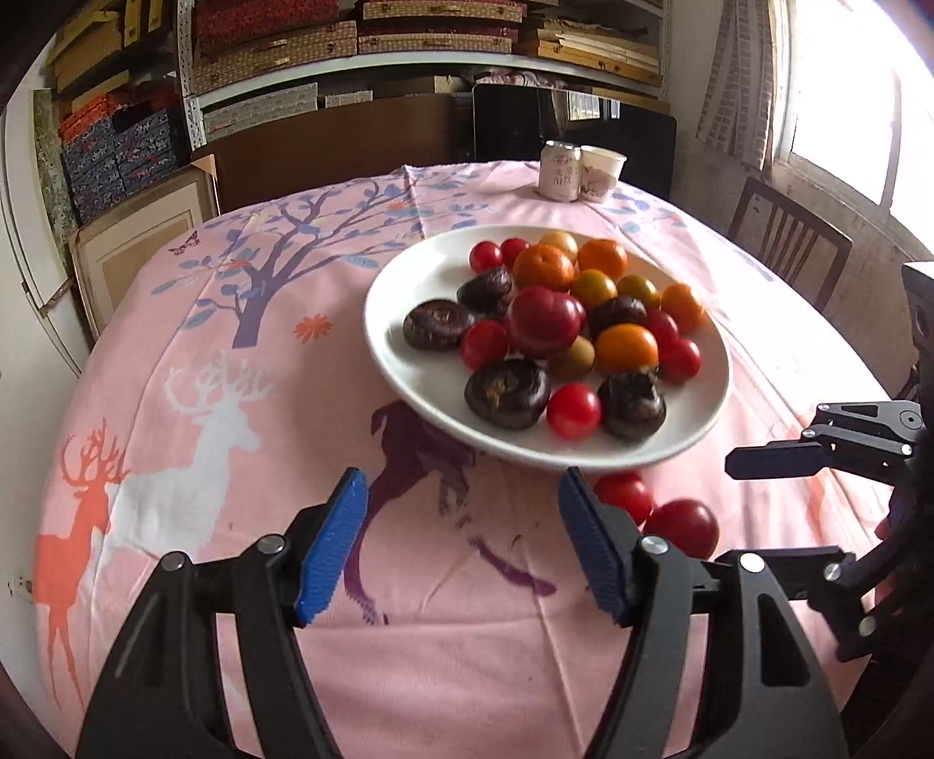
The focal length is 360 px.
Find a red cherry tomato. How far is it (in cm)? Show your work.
Position in the image: (572, 412)
Endpoints: (554, 392), (593, 431)
Apparent span = √((593 − 554)² + (431 − 392)²) = 55 px
Actual span ≈ 2.8 cm
Depth = focal length × actual span / apparent span = 360 × 2.8 / 55 = 18.3 cm
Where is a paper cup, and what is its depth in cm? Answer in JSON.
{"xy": [601, 167], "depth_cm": 44.2}
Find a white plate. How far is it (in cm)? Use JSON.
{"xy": [432, 267], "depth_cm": 27.9}
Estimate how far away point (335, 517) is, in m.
0.087
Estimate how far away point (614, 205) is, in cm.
47.7
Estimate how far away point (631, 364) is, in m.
0.200
